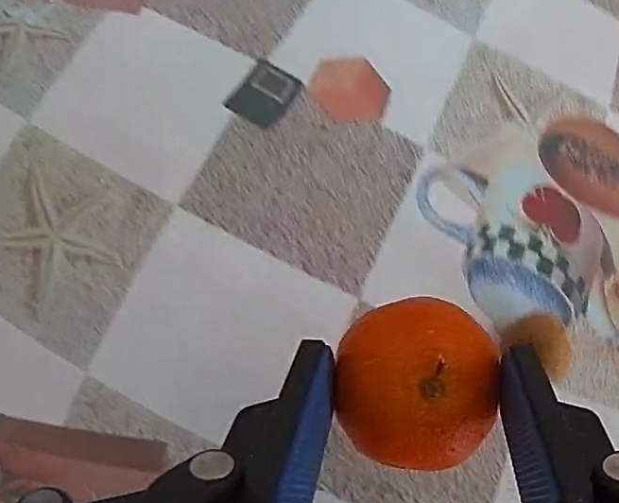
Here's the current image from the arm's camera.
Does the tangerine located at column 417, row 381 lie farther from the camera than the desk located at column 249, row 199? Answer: No.
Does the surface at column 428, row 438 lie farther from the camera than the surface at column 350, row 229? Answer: No.
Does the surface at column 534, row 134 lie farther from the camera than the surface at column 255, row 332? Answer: Yes.
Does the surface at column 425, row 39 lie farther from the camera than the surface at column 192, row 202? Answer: Yes.
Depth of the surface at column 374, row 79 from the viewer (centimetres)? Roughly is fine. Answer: Approx. 21 centimetres.
